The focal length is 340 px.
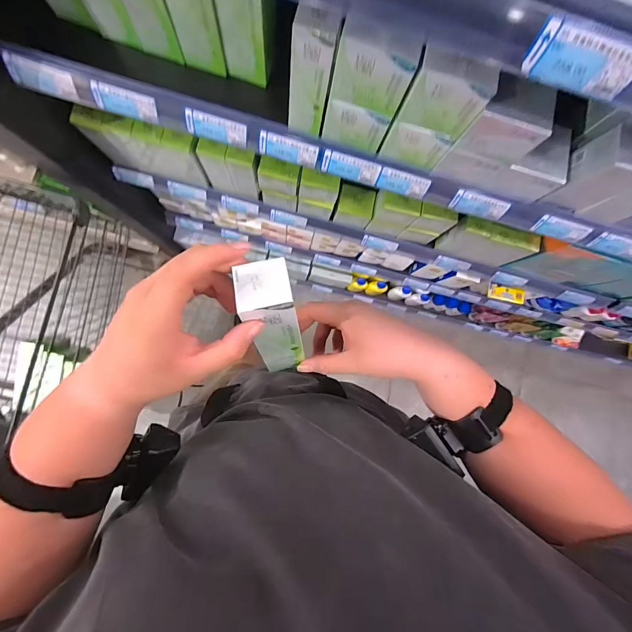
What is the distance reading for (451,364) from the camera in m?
0.332

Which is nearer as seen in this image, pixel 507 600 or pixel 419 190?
pixel 507 600

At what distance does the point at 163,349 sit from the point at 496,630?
9.89 inches

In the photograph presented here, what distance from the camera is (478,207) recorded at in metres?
0.487

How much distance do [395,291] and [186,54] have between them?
1007 mm

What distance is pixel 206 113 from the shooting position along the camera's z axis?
0.444 metres

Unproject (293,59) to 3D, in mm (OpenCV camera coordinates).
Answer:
(-21, -257, 328)

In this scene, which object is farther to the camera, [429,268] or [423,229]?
[429,268]

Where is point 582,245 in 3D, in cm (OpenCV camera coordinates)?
(42.0, -11.3, 51.4)

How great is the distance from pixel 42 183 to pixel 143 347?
850 millimetres

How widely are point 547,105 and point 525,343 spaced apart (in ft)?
4.385

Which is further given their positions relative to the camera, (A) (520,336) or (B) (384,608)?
(A) (520,336)

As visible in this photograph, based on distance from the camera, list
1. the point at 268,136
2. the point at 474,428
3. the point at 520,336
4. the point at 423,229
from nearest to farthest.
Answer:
the point at 474,428 < the point at 268,136 < the point at 423,229 < the point at 520,336

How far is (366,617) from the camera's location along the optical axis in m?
0.195

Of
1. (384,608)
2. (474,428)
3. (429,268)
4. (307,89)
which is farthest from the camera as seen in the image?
(429,268)

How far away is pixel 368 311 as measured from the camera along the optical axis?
353mm

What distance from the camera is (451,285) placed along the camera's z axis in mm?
1038

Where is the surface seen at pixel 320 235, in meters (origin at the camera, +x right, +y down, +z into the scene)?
(0.016, -0.220, 0.906)

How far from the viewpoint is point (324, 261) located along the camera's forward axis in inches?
42.96

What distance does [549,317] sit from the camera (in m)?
1.121

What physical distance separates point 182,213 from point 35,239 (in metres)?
0.383

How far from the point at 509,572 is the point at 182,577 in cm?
20.1

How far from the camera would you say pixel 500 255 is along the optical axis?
70.3 centimetres
